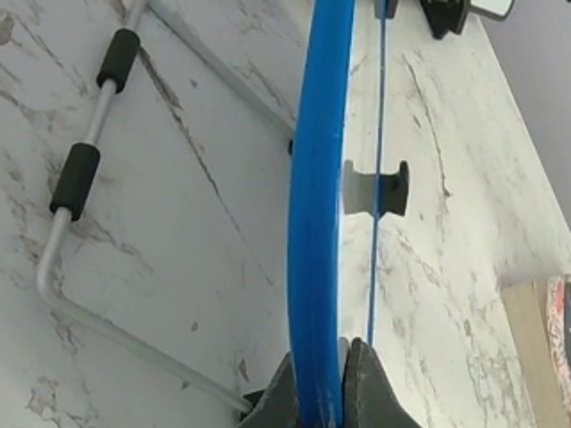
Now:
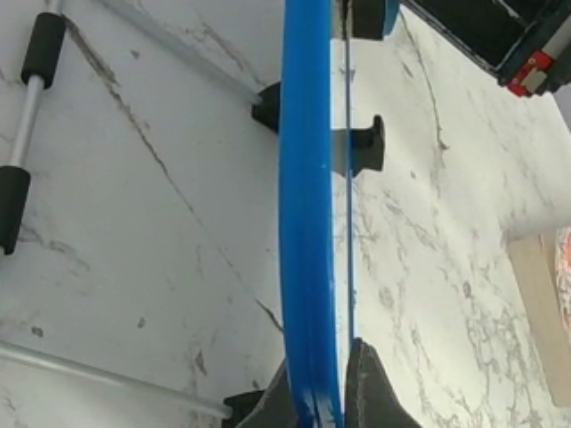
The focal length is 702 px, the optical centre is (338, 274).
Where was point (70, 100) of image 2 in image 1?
[139, 118]
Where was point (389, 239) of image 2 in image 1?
[402, 274]
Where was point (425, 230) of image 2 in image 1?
[432, 269]
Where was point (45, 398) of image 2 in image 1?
[114, 386]
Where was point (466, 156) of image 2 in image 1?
[466, 204]
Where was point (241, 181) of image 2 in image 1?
[279, 206]
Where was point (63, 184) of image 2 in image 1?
[133, 193]
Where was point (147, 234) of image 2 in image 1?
[201, 246]
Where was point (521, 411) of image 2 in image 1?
out of view
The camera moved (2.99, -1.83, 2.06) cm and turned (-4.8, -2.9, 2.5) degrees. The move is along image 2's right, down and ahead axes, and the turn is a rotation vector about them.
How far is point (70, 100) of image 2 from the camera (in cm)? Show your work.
In image 1: (139, 118)
Lens distortion: small
Without the rotation = (139, 118) rotated by (4.8, 2.9, -2.5) degrees = (165, 66)
Disparity in x = 165 - 70 = 95 px
Pixels from centre = 165 - 338 = -173 px
Depth = (focal length * move right - pixels from centre * move ahead) / disparity = (702 * 2.99 - (-173) * 2.06) / 95 = (2098.98 - (-356.38)) / 95 = 2455.36 / 95 = 25.8 cm
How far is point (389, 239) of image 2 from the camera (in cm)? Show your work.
In image 1: (402, 274)
Lens distortion: small
Without the rotation = (402, 274) rotated by (4.8, 2.9, -2.5) degrees = (437, 211)
Disparity in x = 437 - 389 = 48 px
Pixels from centre = 437 - 338 = 99 px
Depth = (focal length * move right - pixels from centre * move ahead) / disparity = (702 * 2.99 - 99 * 2.06) / 48 = (2098.98 - 203.94) / 48 = 1895.04 / 48 = 39.5 cm
